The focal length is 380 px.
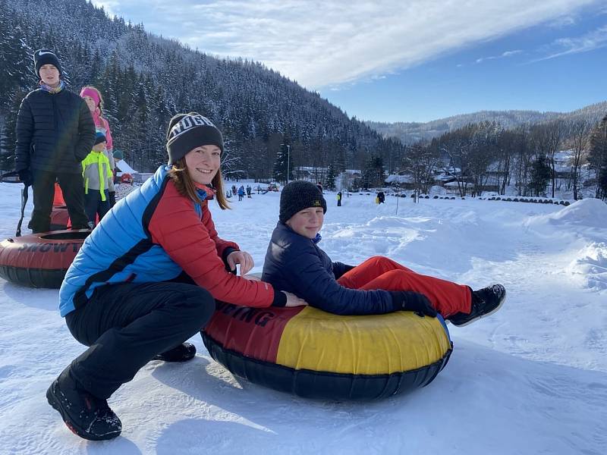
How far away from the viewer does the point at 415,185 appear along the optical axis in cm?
4641

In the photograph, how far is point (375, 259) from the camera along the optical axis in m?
2.96

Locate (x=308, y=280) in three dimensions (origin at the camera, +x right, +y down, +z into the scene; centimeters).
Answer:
(3, 31, 225)

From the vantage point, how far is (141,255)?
193 centimetres

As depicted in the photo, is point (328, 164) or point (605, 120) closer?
point (605, 120)

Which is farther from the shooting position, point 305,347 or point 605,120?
point 605,120

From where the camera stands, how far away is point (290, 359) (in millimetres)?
1988

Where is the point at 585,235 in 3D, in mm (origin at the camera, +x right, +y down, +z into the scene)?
(7185, 203, 9602)

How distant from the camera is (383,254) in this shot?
6.99 m

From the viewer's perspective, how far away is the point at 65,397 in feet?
5.46

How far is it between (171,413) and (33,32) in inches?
3137

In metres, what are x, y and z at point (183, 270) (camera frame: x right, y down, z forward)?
(-0.68, 0.24, 2.12)

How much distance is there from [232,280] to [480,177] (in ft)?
193

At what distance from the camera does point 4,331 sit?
9.45 ft

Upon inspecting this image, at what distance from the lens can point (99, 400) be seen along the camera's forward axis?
171 centimetres

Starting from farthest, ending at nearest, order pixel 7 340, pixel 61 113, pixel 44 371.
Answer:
pixel 61 113 → pixel 7 340 → pixel 44 371

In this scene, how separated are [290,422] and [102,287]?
1.18 m

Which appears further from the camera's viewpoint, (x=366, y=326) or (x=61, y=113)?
(x=61, y=113)

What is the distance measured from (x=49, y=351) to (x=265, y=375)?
1.62 m

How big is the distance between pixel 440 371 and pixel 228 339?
1.34 meters

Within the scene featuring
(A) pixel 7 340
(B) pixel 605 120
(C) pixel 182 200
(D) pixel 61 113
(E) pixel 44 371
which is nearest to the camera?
(C) pixel 182 200

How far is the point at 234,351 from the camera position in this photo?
2123mm

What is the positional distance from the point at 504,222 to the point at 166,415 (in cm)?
1563
